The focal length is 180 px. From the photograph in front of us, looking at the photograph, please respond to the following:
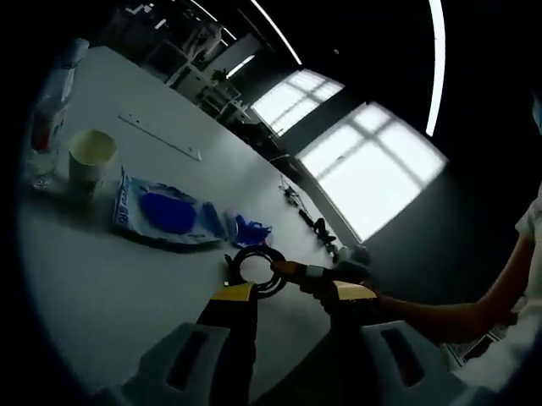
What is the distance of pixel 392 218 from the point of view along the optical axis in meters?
1.92

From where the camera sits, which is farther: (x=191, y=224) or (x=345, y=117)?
(x=345, y=117)

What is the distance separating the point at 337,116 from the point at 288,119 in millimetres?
1020

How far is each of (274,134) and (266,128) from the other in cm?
49.0

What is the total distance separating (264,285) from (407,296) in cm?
205.0

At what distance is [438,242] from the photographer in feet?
5.00

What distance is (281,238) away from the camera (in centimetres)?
60.2

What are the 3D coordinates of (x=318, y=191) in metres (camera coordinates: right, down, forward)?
(0.422, -0.248, 2.495)

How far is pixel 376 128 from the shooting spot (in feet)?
7.65

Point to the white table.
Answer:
[102, 288]

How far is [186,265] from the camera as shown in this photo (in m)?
0.23

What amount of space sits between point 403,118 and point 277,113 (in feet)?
8.11

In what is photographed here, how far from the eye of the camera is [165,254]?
8.18 inches

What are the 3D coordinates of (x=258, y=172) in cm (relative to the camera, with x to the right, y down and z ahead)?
(-16.1, -19.9, 94.1)

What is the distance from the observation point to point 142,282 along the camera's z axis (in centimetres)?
14.8

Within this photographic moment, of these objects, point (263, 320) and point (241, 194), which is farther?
point (241, 194)

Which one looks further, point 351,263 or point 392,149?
point 392,149

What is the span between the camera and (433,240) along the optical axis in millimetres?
1569
